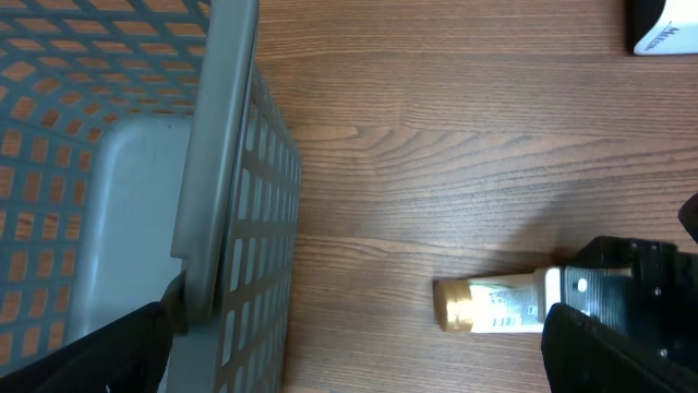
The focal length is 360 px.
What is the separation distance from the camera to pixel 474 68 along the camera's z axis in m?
0.387

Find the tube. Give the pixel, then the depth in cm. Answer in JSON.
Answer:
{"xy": [491, 306], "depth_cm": 31.4}

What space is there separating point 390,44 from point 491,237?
239 millimetres

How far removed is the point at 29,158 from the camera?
0.298 meters

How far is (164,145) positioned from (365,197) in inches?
8.99

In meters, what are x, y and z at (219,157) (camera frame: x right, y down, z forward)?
(-0.045, -0.014, 0.120)

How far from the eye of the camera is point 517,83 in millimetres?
381

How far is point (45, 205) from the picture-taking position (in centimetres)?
31.7

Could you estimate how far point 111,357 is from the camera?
0.071m

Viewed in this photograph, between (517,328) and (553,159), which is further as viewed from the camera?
(553,159)

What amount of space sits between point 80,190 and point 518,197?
1.482 ft

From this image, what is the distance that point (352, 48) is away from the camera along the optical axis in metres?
0.403

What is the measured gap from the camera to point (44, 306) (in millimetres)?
323

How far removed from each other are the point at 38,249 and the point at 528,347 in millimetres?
471

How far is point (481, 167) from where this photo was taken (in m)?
0.375

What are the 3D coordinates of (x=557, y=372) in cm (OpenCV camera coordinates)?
(5.0, 4.3, 8.6)

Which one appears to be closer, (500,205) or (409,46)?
(500,205)

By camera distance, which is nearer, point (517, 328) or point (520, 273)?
point (517, 328)
